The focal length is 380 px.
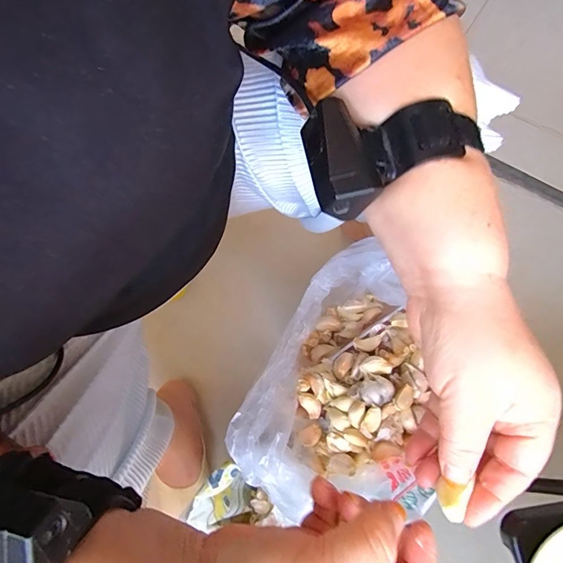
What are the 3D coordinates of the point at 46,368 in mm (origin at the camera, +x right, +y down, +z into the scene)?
(-206, 76, 333)

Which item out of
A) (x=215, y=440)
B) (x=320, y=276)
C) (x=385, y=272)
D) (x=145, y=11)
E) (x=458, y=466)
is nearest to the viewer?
(x=145, y=11)

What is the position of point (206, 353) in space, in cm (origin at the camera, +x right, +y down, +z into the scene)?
(-13.7, 13.1, 69.7)

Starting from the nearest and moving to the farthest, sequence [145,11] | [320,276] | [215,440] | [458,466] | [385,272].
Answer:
[145,11], [458,466], [385,272], [320,276], [215,440]

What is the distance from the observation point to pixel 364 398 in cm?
38.6

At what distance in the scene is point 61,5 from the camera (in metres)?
0.160

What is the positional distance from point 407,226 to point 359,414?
229mm

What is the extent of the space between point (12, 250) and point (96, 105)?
0.270 feet

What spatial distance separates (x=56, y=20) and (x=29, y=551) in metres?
0.218

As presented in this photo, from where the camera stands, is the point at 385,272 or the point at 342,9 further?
the point at 385,272

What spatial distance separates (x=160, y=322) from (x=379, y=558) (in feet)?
1.964

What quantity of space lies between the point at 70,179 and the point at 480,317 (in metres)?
0.221

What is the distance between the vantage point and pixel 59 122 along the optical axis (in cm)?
17.9

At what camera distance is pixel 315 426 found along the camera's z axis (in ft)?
1.313

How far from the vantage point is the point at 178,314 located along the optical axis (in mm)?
704

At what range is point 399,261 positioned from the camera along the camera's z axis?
24.4cm

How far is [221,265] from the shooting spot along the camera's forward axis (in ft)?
2.297

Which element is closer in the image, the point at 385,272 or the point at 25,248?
the point at 25,248

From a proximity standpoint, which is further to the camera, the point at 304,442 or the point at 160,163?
the point at 304,442

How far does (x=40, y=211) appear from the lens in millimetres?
190

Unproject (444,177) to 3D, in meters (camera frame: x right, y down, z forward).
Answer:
(0.091, -0.058, 0.213)

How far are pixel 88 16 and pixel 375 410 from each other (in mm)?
369

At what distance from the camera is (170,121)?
203 millimetres
